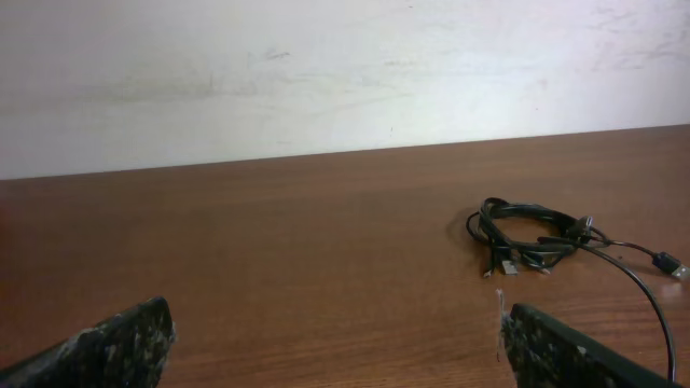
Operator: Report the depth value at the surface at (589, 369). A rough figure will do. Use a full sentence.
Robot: The image puts the surface at (589, 369) at a depth of 7 centimeters.
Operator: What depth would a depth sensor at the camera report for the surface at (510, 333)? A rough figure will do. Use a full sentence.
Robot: The surface at (510, 333) sits 10 centimeters from the camera.
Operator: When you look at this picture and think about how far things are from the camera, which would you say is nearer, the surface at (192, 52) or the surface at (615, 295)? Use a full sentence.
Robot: Comparing the surface at (192, 52) with the surface at (615, 295), the nearer to the camera is the surface at (615, 295).
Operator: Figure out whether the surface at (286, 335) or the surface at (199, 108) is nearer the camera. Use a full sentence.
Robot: Of the surface at (199, 108) and the surface at (286, 335), the camera is closer to the surface at (286, 335).
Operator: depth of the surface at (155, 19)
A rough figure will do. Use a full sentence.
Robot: From where the picture was taken, the surface at (155, 19) is about 51 centimeters away.
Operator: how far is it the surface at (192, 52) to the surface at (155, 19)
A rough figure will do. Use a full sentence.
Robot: As the crow flies, the surface at (192, 52) to the surface at (155, 19) is 6 centimeters.
